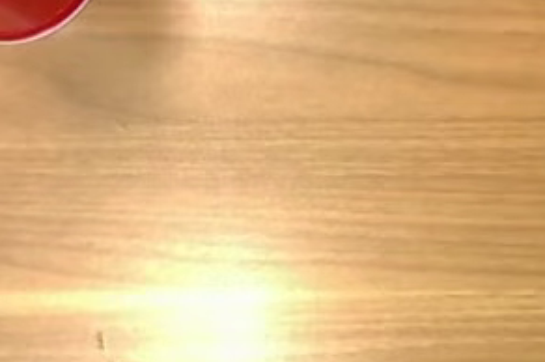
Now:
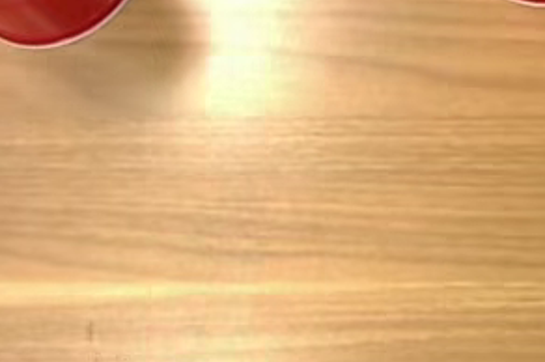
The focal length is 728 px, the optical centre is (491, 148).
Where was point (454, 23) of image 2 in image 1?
[448, 13]
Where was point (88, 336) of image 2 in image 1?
[98, 345]
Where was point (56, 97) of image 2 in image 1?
[34, 98]
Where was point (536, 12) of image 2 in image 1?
[535, 1]
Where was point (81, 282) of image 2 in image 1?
[84, 291]
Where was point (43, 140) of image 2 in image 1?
[27, 145]
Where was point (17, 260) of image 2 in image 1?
[17, 269]
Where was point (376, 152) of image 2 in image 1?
[370, 156]
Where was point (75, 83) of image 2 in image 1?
[52, 82]
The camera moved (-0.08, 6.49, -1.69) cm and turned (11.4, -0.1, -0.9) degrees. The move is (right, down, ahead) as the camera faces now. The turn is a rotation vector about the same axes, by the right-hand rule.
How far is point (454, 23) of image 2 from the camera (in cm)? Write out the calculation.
Match in image 1: (448, 13)
Lens distortion: small
With the camera's turn undone = (448, 13) rotated by (-11.4, 0.1, 0.9) degrees = (451, 159)
Shift in y = 159 − 23 = 136 px
Pixels from centre = 159 − 148 = 11 px
Depth = (focal length × move down − pixels from centre × move ahead) ÷ shift = (728 × 6.49 − 11 × (-1.69)) ÷ 136 = (4724.72 − (-18.59)) ÷ 136 = 4743.31 ÷ 136 = 34.9 cm
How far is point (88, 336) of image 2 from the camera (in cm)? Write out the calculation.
Match in image 1: (98, 345)
Lens distortion: too large to triangulate
Depth ≈ 31.7 cm
